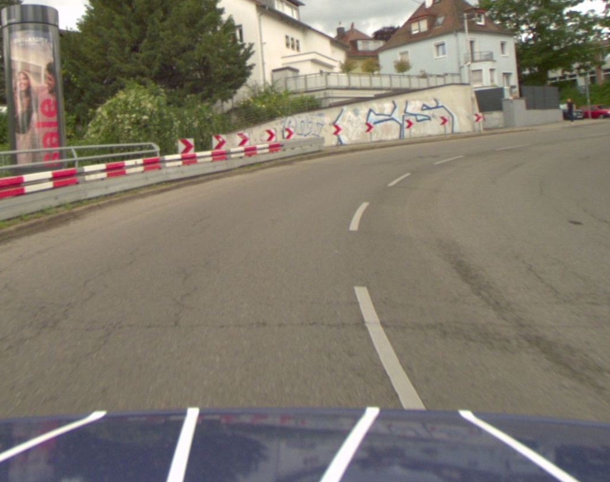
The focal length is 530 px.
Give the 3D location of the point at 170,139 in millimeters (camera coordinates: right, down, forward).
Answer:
(-6007, -4411, 22493)

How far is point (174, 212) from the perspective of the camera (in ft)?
35.7

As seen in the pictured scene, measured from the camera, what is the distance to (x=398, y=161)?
22.7m

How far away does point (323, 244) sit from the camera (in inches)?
332

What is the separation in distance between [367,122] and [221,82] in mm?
11214

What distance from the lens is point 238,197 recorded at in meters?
13.7

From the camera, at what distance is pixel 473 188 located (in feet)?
49.1

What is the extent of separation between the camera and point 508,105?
43.5 m

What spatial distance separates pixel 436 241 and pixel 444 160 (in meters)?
14.1

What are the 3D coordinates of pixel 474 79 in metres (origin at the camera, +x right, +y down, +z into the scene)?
(11.58, -11.50, 39.42)

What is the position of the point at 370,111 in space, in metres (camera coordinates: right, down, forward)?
(3.73, -8.02, 33.35)

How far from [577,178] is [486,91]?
3041 centimetres

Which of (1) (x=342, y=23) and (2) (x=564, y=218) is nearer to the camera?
(2) (x=564, y=218)

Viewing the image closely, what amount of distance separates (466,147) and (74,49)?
20.5m

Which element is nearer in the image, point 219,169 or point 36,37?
point 36,37

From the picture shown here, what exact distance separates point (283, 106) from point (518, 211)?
20.4 meters

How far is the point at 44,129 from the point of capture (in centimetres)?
1193

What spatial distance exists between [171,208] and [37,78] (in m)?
4.86

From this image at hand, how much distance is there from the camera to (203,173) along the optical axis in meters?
16.9

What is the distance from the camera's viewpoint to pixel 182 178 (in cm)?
1583

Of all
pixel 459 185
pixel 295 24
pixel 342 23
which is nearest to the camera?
pixel 459 185

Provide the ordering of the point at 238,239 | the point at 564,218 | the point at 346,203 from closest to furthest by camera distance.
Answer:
1. the point at 238,239
2. the point at 564,218
3. the point at 346,203

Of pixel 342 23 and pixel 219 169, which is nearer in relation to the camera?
pixel 219 169
